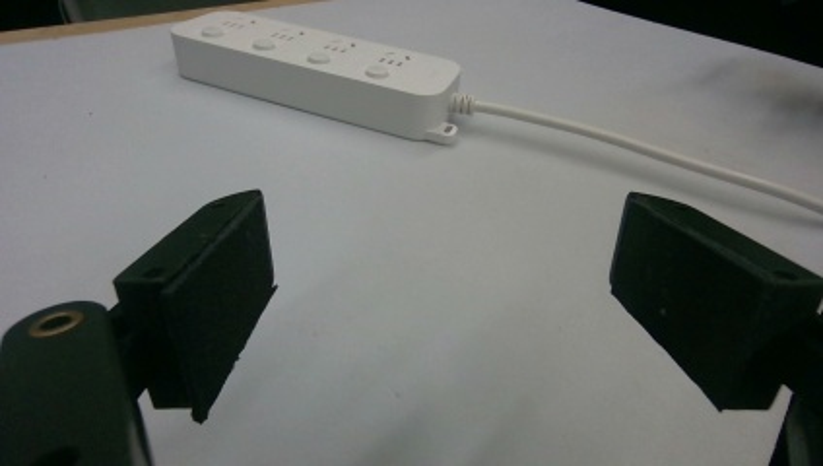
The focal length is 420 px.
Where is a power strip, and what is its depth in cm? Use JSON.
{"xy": [379, 86], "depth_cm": 26.2}
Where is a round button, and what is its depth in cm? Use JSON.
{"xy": [212, 32], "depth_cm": 29.2}
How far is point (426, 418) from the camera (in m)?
0.141
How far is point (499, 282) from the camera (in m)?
0.189
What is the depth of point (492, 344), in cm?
16.5
